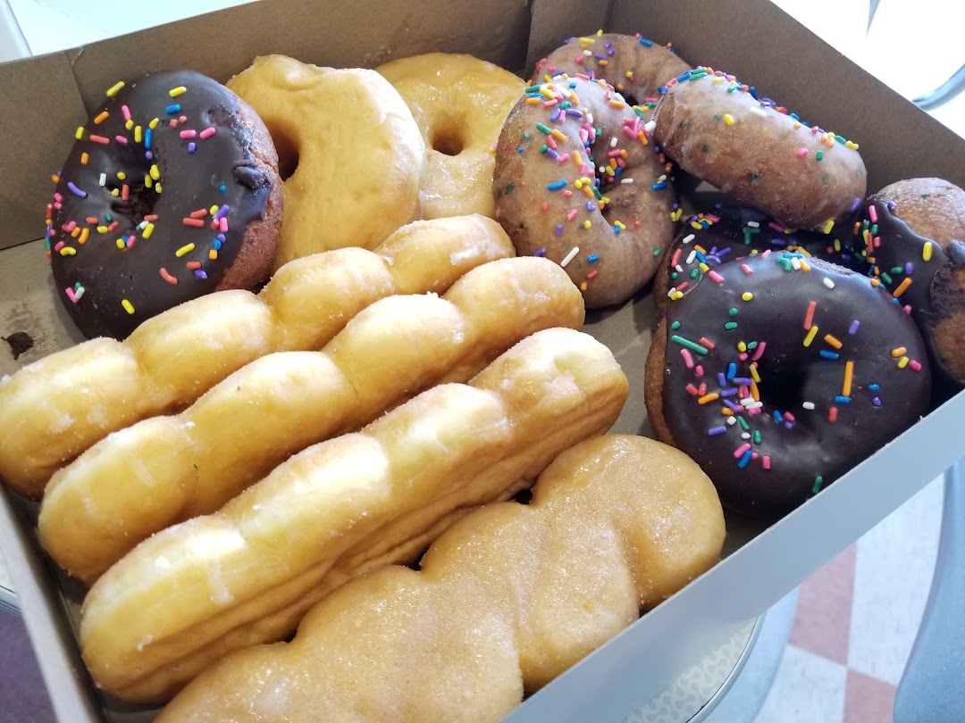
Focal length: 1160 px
Q1. Given the glazed ring donut near column 783, row 377 and the glazed bar donut near column 342, row 514, return the one farther from the camera.
A1. the glazed ring donut

Q2. Find the distance between the glazed ring donut near column 783, row 377 and the glazed bar donut near column 342, row 514.
A2. 151mm

Q3. More than 40mm wide: is that true of the glazed ring donut near column 783, row 377?
A3. yes

Q4. What's the span of the glazed bar donut near column 342, row 514 along its longest direction?
A4. 155mm

